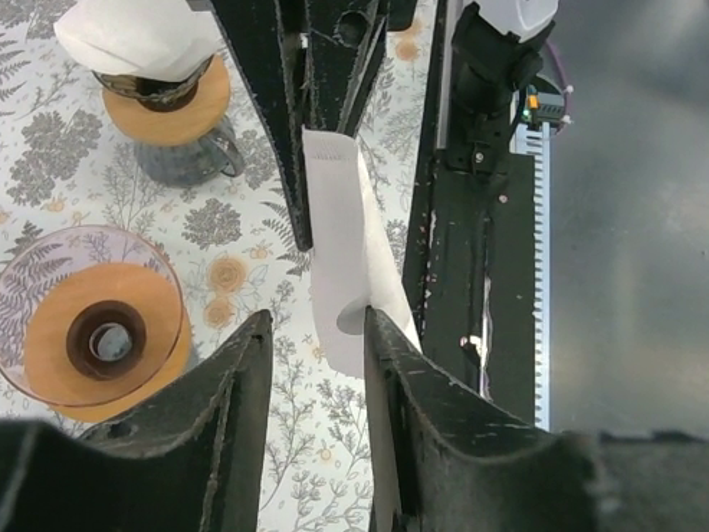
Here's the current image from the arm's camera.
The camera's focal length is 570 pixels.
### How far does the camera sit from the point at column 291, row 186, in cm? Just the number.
17.3

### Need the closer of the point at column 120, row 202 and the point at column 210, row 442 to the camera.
point at column 210, row 442

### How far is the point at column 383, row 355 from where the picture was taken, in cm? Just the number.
11.2

